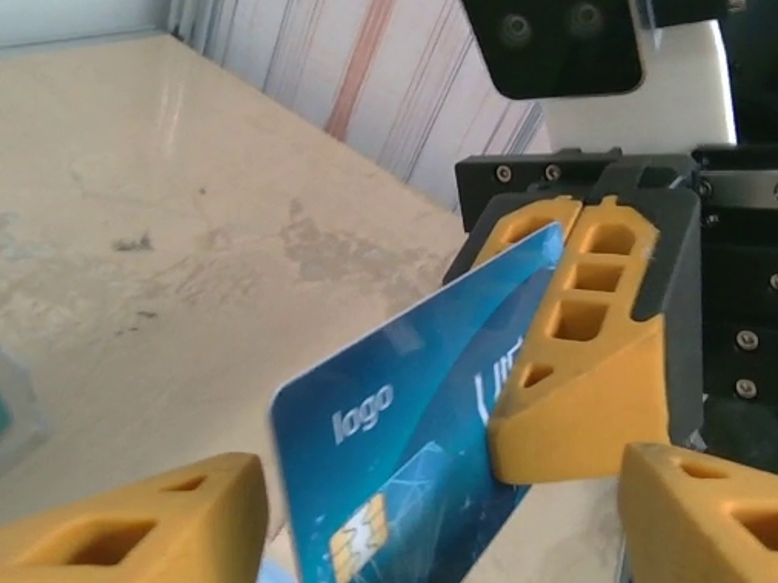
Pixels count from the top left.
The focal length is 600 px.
1. lateral offset of the blue credit card seen at (408, 457) from the gripper fingers, in millimeters? A rough figure will do. Spell it out.
Left: five millimetres.
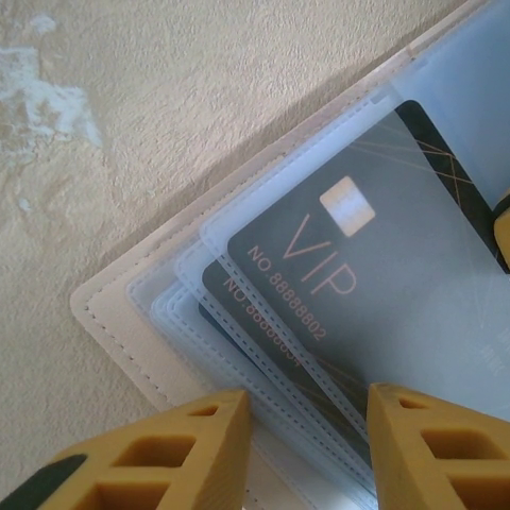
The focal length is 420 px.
2. lateral offset of the black card seen at (391, 276) from the gripper fingers, in millimeters? A rough figure will do. Spell it out.
Right: twenty millimetres.
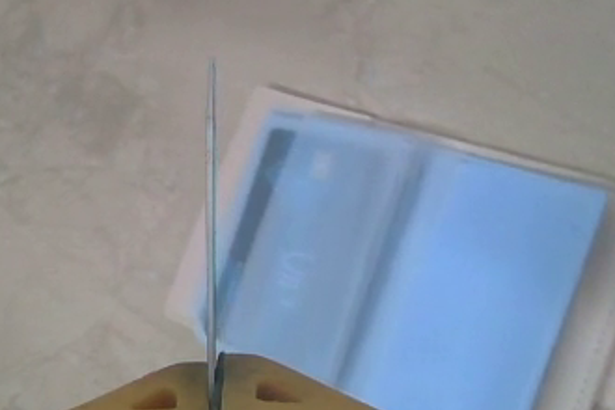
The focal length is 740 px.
3. lateral offset of the dark card seen at (291, 228) from the gripper fingers, in millimeters? A rough figure will do. Spell it out.
Right: twenty-six millimetres.
